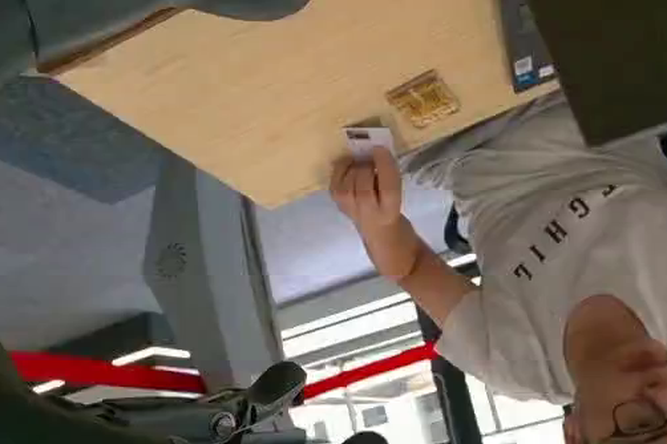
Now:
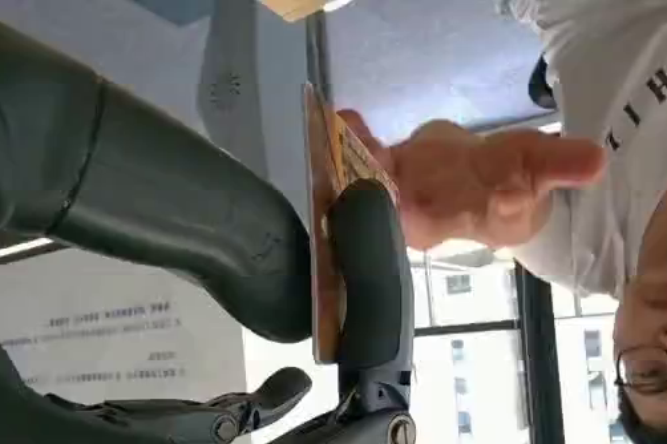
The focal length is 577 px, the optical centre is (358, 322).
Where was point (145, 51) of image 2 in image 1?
[72, 226]
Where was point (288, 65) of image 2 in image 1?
[227, 234]
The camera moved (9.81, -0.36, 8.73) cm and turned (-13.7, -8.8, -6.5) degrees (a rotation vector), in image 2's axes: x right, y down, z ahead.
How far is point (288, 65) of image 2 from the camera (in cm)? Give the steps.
Match in image 1: (227, 234)
Lens distortion: small
With the camera's turn undone = (227, 234) rotated by (13.7, 8.8, 6.5) degrees = (331, 78)
Disparity in x = 331 - 288 = 43 px
Pixels from centre = 331 - 358 = -27 px
Depth = (focal length * move right - pixels from centre * move ahead) / disparity = (577 * 9.81 - (-27) * 8.73) / 43 = (5660.37 - (-235.71)) / 43 = 5896.08 / 43 = 137.1 cm
